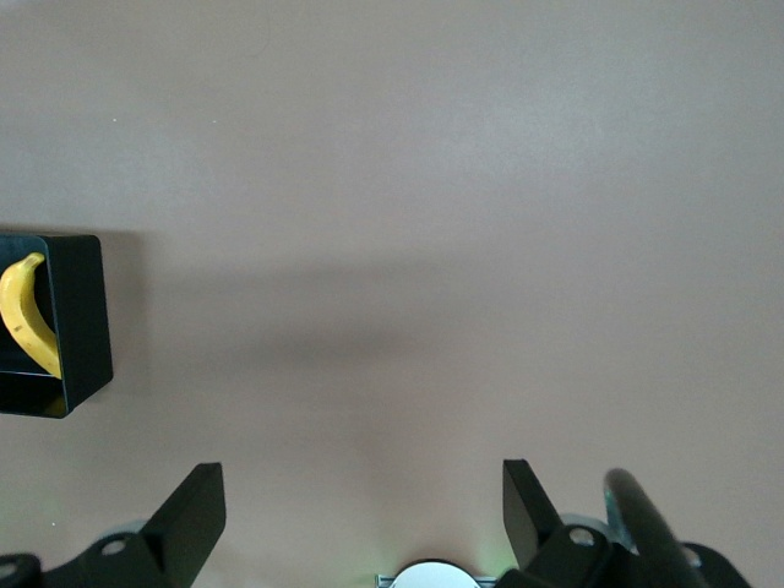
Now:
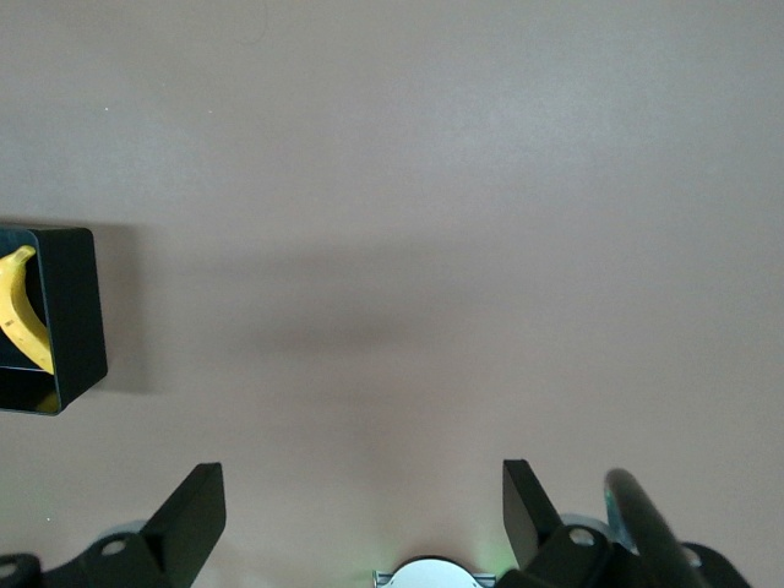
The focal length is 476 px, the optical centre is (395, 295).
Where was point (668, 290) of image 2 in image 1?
[662, 292]
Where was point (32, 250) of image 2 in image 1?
[41, 257]
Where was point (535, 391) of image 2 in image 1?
[534, 392]
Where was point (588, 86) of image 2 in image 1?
[580, 93]
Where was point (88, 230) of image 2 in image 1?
[96, 238]
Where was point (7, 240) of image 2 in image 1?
[16, 248]
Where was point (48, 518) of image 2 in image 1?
[53, 523]
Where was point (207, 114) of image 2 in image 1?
[211, 124]
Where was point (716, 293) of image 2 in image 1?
[709, 294]
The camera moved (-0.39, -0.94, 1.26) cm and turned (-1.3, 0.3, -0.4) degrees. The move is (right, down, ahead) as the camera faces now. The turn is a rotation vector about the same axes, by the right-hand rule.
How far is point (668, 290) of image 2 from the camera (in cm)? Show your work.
In image 1: (662, 292)
Lens distortion: small
Without the rotation = (662, 292) rotated by (1.3, -0.3, 0.4) degrees = (659, 283)
Shift in x = 659 − 668 = -9 px, too small to triangulate
Estimated depth ≈ 58.3 cm
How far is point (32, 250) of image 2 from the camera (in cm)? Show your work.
In image 1: (41, 257)
Lens distortion: small
Without the rotation = (41, 257) rotated by (1.3, -0.3, 0.4) degrees = (37, 243)
Shift in y = 243 − 250 = -7 px, too small to triangulate
Estimated depth ≈ 64.0 cm
